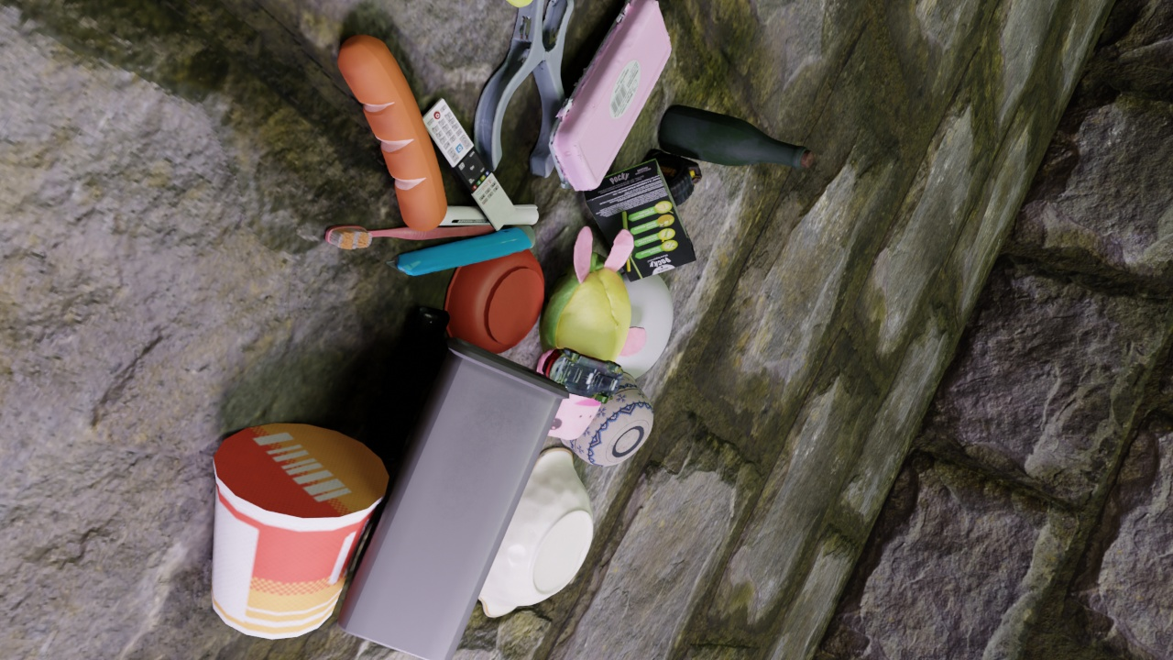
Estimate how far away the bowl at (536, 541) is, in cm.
98.9
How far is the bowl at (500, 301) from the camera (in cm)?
80.7
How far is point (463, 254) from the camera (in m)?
0.740
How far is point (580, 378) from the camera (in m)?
0.794
